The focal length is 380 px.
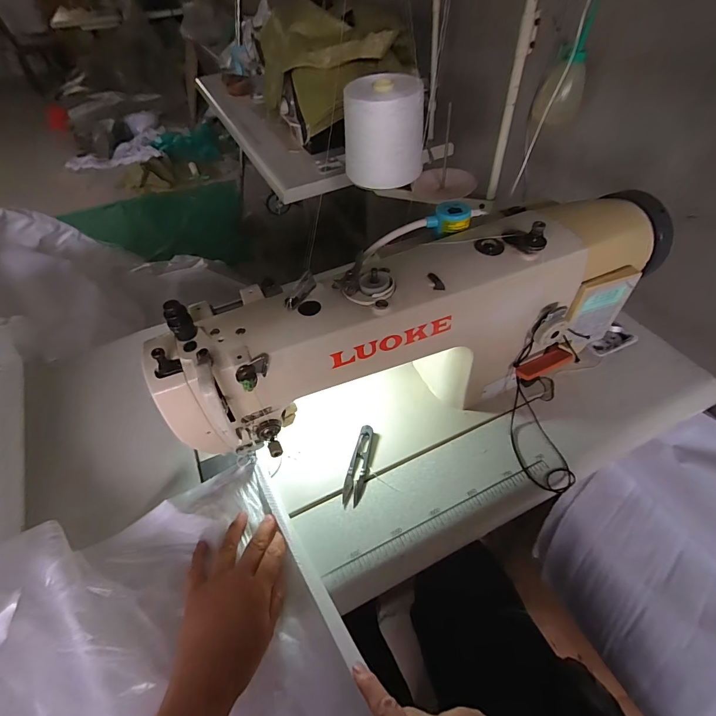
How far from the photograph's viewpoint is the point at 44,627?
13.53 inches

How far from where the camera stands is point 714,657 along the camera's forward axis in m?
0.505

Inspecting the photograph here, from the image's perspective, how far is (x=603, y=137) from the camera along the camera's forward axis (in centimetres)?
84.2

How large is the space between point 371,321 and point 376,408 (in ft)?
0.714

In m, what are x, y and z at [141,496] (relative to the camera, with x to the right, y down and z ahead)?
(-0.266, 0.170, 0.471)

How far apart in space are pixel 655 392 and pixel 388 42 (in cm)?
95.6

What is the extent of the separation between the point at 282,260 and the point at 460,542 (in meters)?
2.094

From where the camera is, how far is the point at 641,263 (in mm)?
463

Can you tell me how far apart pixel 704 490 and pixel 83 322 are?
5.766 ft

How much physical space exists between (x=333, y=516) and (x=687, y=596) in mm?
528

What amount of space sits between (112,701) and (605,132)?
1192 millimetres

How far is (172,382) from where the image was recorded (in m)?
0.316

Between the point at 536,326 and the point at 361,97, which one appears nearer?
the point at 536,326

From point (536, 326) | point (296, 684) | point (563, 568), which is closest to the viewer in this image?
point (296, 684)

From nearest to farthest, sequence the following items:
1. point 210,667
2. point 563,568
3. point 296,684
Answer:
point 210,667
point 296,684
point 563,568

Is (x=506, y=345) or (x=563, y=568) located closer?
(x=506, y=345)

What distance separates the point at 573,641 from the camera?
34.19 inches

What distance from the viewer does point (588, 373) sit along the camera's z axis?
1.853 ft

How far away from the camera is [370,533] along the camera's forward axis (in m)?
0.435

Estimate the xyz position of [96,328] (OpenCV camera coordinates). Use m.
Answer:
(-0.953, -0.108, 1.400)

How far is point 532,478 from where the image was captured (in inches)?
18.47

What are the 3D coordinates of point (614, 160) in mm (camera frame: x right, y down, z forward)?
(559, -431, 838)

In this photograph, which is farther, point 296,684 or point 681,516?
point 681,516
